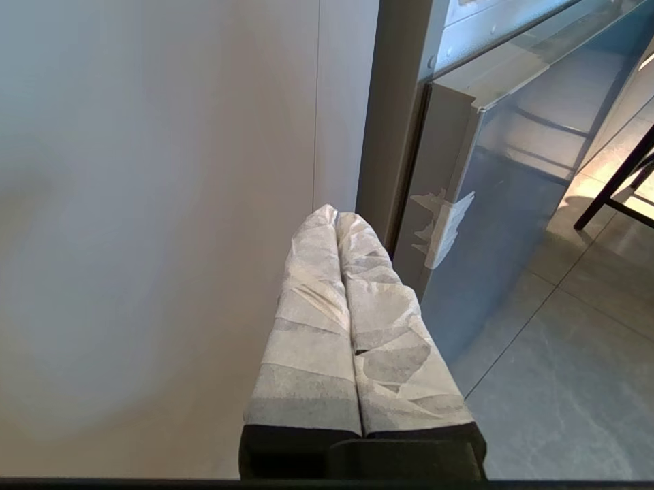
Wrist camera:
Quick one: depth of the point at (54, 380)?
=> roughly 0.266 m
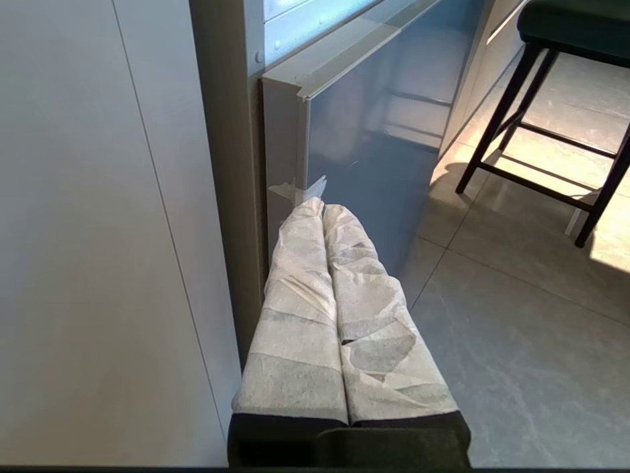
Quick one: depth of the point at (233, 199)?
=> roughly 0.485 m
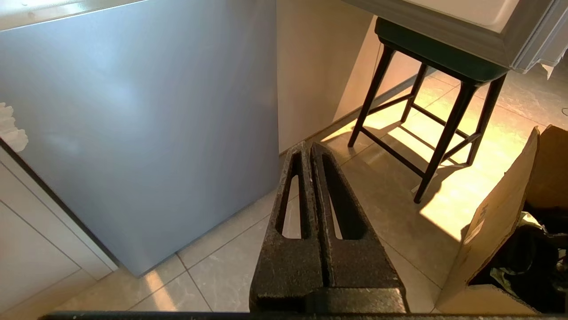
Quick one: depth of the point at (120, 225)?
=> roughly 0.757 m
